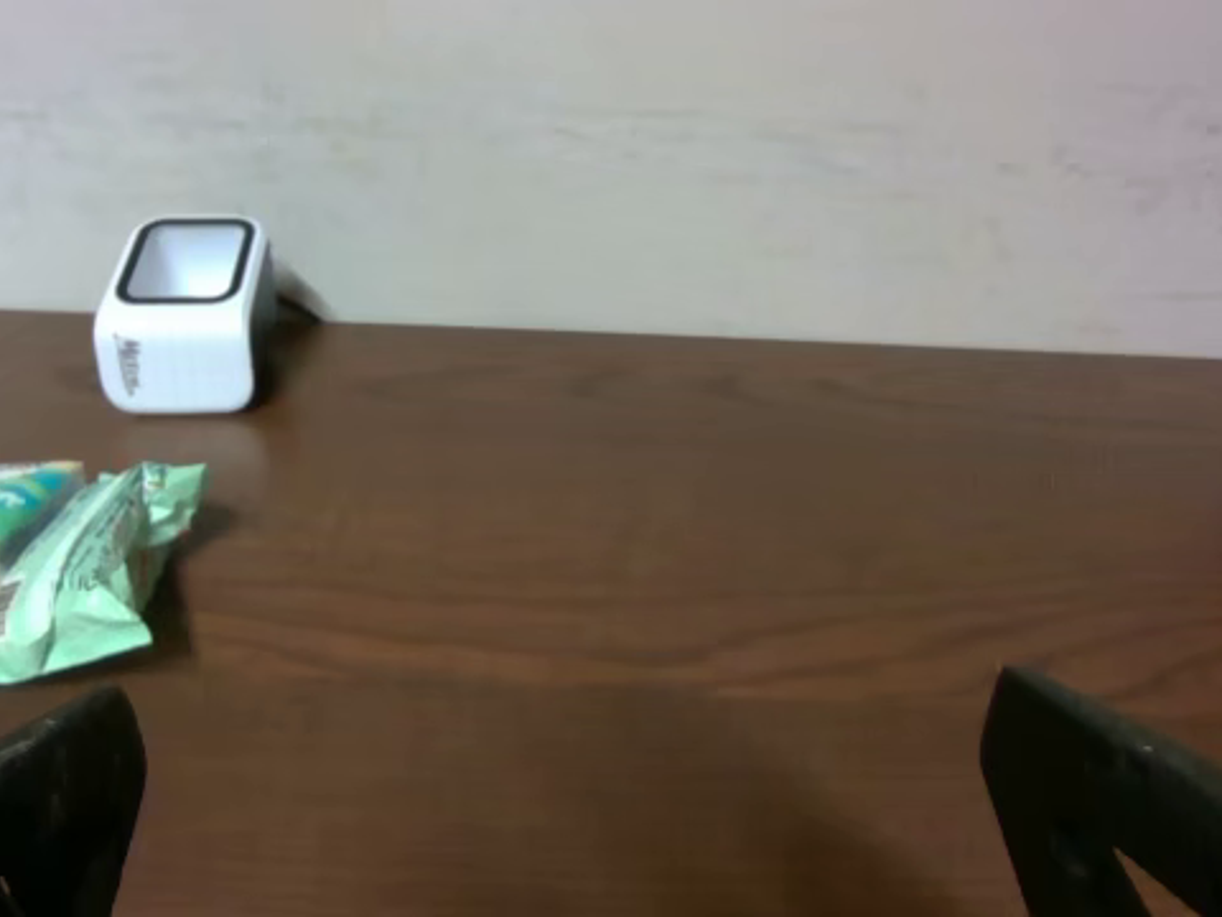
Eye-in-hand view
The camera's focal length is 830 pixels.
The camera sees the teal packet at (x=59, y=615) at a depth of 29.8 centimetres.
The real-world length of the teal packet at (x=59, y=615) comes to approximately 10.4 centimetres.
